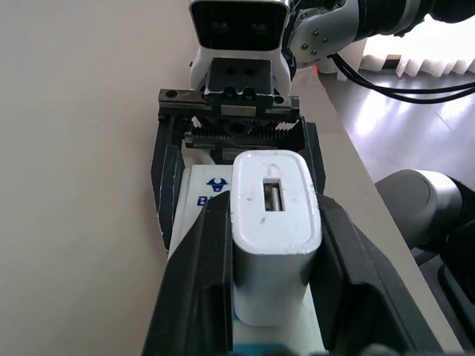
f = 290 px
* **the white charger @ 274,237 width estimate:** 2 centimetres.
